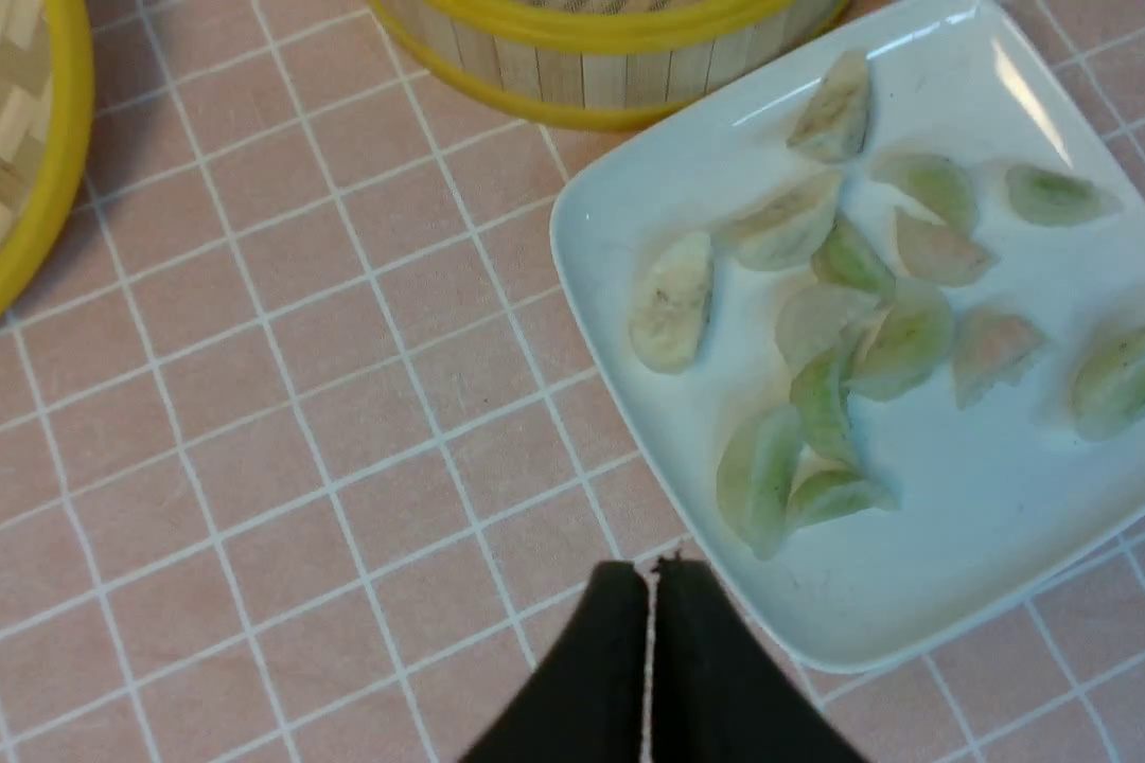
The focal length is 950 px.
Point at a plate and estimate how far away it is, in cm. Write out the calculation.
Location: (883, 581)
Edge pixels: (732, 84), (1056, 570)
Apparent span = √((1056 − 732)² + (570 − 84)²) = 584 px
Real span ≈ 24.2 cm
Distance = focal length × real span / apparent span = 950 × 24.2 / 584 = 39.4 cm
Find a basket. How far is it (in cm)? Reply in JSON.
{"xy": [586, 65], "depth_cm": 38.4}
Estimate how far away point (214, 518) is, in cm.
38.7
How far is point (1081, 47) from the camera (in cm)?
44.7
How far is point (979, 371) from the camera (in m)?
0.396
